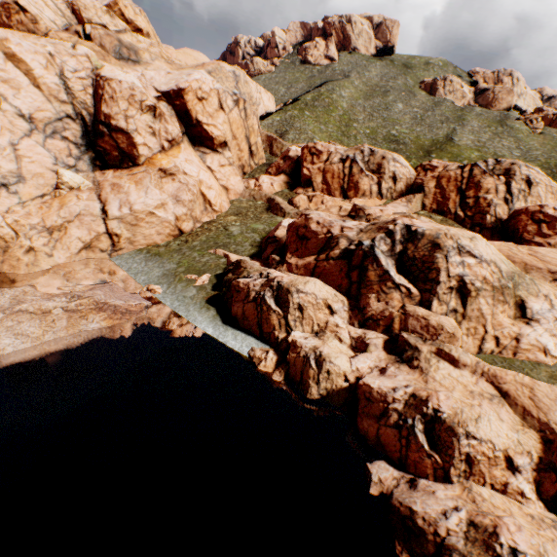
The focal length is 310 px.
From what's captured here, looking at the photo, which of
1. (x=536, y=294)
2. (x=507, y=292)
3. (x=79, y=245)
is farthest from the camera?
(x=79, y=245)

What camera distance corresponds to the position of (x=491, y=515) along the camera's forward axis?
1144cm

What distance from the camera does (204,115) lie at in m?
42.5

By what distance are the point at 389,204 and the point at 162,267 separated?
2881cm

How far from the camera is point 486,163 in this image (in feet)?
134

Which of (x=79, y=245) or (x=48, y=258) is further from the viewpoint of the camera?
(x=79, y=245)

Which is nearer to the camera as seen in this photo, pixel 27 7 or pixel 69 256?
pixel 69 256

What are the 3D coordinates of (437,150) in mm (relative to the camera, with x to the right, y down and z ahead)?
(31474, -25260, 60027)

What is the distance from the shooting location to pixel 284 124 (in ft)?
219

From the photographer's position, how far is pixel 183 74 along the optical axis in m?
42.1

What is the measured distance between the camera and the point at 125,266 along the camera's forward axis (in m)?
30.8

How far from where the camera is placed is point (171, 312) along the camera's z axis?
24650 millimetres

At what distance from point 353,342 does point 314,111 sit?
67.8 meters

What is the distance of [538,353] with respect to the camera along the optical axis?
19.5 meters

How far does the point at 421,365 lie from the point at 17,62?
46.8 meters

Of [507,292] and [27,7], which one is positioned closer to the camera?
[507,292]

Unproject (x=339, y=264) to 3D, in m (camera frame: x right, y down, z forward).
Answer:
(4.60, -1.07, 23.13)

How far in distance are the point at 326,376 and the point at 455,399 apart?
6613 mm

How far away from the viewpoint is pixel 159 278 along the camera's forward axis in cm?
2869

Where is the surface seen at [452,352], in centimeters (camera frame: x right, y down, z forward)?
(1010, 431, 1766)

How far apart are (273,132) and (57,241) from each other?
47408mm

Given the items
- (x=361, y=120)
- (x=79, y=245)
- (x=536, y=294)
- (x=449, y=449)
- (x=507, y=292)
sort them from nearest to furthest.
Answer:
(x=449, y=449) → (x=507, y=292) → (x=536, y=294) → (x=79, y=245) → (x=361, y=120)

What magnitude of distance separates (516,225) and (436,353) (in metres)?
23.8
